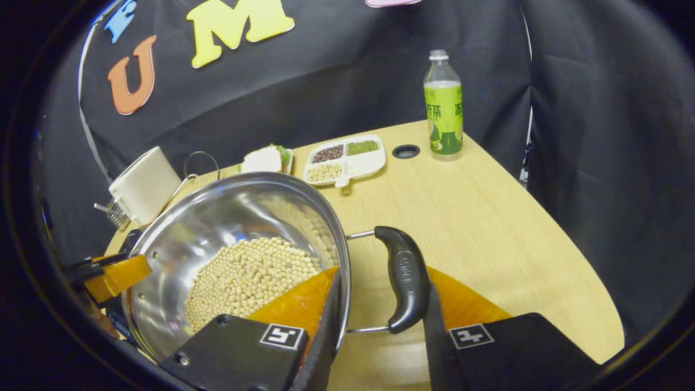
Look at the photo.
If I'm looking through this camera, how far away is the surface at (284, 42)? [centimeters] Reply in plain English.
The surface at (284, 42) sits 49.0 cm from the camera.
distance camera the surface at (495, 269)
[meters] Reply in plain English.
The z-distance from the camera to the surface at (495, 269) is 0.188 m.
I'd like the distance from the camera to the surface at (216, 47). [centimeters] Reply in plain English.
The surface at (216, 47) lies at roughly 47.3 cm from the camera.
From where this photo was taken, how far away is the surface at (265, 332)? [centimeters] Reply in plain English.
The surface at (265, 332) has a depth from the camera of 6.9 cm.
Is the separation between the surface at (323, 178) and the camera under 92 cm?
Yes.
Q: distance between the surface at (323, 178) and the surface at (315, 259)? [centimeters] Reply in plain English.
The actual distance between the surface at (323, 178) and the surface at (315, 259) is close to 20.4 cm.
